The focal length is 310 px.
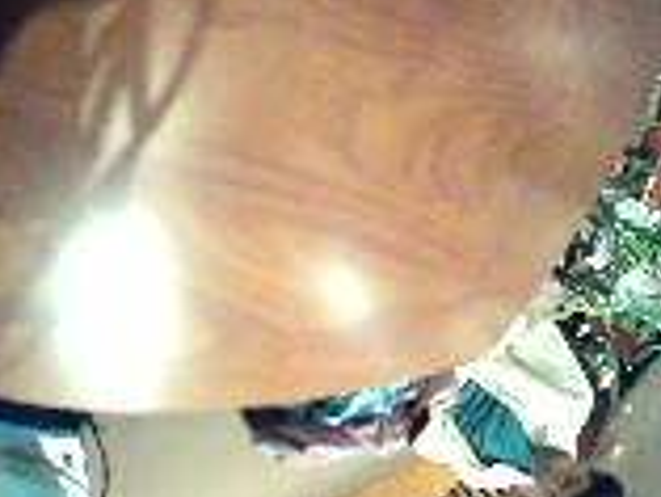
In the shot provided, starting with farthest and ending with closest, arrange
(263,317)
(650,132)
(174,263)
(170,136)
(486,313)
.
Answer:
(650,132)
(486,313)
(263,317)
(174,263)
(170,136)

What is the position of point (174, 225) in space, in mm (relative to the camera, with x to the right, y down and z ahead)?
(-50, -7, 99)

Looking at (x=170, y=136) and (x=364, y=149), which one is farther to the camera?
(x=364, y=149)

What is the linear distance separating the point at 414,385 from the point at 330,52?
618 millimetres

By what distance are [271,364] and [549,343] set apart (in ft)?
2.76

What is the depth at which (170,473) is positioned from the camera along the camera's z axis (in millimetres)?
1547

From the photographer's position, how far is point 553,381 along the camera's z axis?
651mm

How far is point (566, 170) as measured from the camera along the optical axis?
22.8cm

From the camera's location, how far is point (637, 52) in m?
0.20

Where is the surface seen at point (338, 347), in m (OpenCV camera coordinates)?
(0.004, 0.059, 0.186)

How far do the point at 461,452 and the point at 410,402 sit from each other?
1.121ft

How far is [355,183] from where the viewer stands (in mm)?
125

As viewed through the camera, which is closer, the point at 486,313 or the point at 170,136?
the point at 170,136

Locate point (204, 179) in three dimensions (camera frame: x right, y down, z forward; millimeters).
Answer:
(-40, -21, 96)

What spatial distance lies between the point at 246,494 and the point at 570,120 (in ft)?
10.03

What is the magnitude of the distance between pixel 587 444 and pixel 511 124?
7866mm

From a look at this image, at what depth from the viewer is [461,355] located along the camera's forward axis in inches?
13.09

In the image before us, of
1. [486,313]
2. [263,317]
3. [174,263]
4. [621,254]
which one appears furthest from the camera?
[621,254]

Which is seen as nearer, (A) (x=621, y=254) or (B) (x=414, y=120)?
(B) (x=414, y=120)

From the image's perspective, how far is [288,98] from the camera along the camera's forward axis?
0.307 ft

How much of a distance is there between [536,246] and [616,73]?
7.72 inches

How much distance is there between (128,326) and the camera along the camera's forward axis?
0.357 ft

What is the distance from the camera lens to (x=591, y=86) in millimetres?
177
